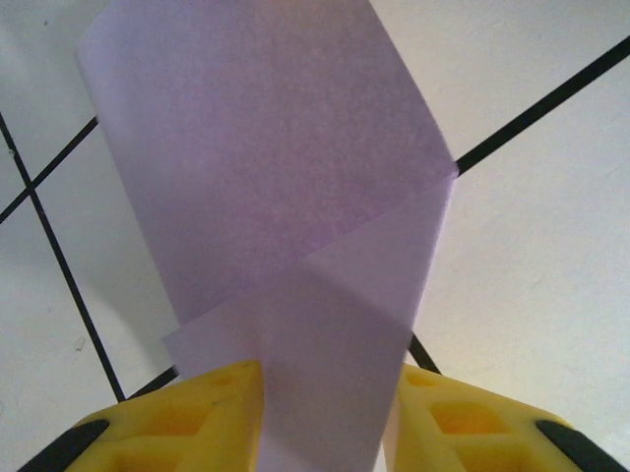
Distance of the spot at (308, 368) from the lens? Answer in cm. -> approx. 9.9 centimetres
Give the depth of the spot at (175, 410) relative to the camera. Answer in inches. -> approx. 2.8 inches
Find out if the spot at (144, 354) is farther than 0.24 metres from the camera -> no
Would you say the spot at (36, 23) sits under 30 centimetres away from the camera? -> yes
